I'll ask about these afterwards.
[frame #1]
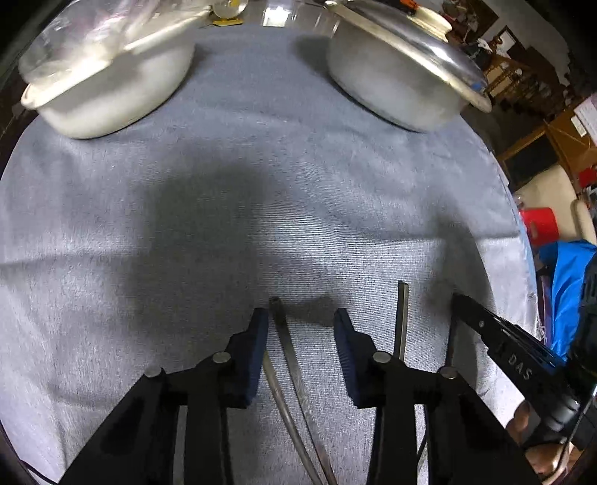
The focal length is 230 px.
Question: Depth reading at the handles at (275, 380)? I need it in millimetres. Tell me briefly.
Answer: Roughly 118 mm.

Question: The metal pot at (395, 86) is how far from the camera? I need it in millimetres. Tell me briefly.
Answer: Close to 157 mm.

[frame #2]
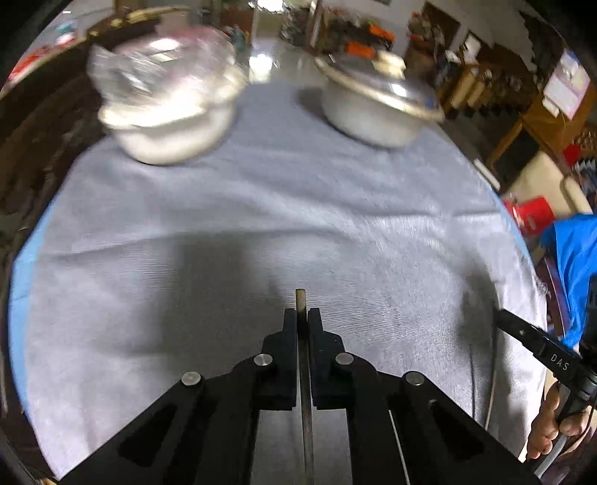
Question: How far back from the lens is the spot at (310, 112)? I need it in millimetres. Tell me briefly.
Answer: About 335 mm from the camera.

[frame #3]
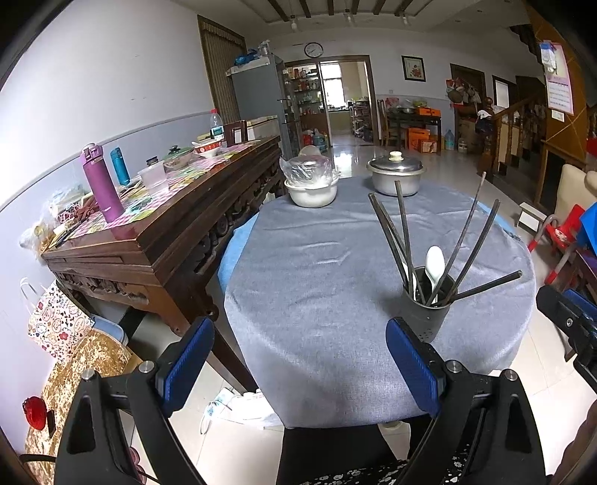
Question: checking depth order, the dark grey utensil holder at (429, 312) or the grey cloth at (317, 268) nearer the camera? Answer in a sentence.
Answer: That's the dark grey utensil holder.

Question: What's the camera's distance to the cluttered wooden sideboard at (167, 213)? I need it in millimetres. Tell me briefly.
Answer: Looks like 389 mm.

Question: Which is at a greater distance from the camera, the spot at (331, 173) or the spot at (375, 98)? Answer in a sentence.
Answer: That would be the spot at (375, 98).

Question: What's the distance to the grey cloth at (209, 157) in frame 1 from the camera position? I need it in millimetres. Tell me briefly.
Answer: 142 mm from the camera.

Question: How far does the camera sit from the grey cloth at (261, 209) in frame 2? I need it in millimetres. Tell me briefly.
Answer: 217 mm from the camera.

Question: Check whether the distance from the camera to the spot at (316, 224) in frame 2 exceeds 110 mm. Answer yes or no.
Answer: yes

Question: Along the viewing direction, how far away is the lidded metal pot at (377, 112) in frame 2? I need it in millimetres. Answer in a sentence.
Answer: It's 257 mm away.

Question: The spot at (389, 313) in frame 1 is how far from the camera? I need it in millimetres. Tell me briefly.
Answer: Approximately 147 mm.

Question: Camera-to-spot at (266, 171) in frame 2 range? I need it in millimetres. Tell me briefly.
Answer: 244 mm or so.

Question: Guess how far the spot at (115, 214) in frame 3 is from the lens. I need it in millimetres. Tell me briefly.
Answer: Looks like 446 mm.

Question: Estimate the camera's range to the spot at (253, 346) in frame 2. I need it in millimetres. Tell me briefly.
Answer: 158 mm from the camera.

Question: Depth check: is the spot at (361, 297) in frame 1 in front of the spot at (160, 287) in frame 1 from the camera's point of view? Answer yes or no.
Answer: no

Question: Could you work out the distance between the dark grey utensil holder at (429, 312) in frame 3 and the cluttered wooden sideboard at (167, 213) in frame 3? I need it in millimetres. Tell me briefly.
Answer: About 467 mm apart.

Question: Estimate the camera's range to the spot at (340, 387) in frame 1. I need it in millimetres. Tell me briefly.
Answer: 126 mm from the camera.

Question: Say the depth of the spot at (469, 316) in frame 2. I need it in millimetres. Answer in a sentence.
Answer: The depth is 201 mm.

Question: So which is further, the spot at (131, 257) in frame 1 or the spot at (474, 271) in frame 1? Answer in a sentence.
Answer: The spot at (474, 271) in frame 1 is further away.

